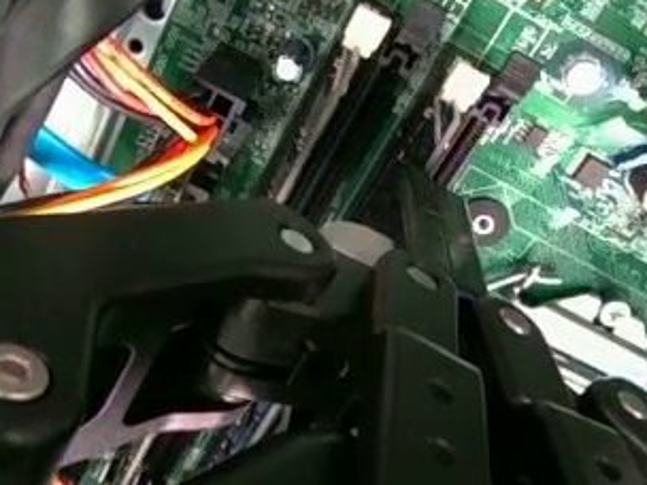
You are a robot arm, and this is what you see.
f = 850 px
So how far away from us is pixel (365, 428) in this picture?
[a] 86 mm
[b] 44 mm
a
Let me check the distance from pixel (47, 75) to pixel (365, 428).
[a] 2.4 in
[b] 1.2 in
a
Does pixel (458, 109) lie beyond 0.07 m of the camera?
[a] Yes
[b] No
a
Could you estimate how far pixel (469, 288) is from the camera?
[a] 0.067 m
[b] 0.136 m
b
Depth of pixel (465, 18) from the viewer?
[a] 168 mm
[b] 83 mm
a
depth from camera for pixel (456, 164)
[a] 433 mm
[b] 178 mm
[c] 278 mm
b
